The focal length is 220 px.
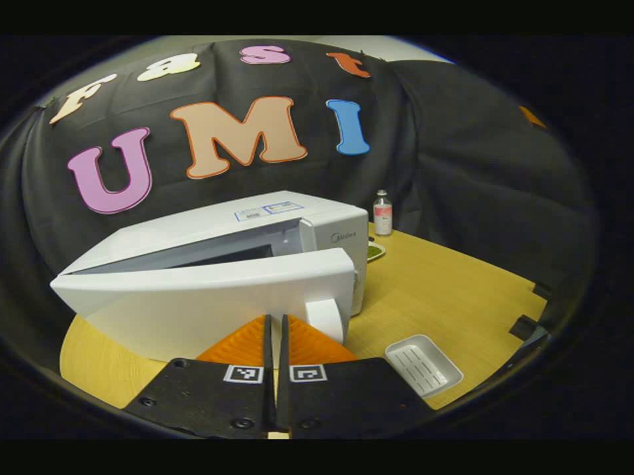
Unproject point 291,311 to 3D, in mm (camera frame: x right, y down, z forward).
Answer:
(-16, 60, 140)

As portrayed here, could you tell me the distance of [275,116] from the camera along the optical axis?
0.509 metres

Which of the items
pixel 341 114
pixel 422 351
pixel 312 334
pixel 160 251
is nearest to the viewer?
pixel 312 334

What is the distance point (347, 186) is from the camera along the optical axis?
2.348 ft

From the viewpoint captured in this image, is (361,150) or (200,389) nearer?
(200,389)

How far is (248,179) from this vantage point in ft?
1.801

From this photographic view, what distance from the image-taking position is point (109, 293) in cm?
10.0

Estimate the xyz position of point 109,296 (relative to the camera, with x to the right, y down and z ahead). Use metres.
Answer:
(-0.165, 0.056, 0.101)

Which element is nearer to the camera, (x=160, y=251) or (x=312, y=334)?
(x=312, y=334)

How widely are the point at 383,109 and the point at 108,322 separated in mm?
926

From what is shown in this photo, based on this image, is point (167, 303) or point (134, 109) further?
point (134, 109)

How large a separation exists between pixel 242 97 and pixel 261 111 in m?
0.078

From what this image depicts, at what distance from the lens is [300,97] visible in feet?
1.680

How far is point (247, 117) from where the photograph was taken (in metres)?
0.476

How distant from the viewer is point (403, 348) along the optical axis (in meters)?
0.248

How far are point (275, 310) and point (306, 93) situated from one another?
26.75 inches

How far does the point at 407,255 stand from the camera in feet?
1.693

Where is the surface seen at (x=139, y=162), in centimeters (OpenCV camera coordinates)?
(-45.4, -23.6, 37.5)

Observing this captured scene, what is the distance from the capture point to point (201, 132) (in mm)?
434

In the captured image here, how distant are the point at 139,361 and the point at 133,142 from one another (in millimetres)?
597

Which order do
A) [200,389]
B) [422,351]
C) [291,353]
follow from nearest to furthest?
[200,389] < [291,353] < [422,351]

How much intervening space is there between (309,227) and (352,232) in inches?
2.03

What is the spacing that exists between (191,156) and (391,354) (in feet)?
2.130
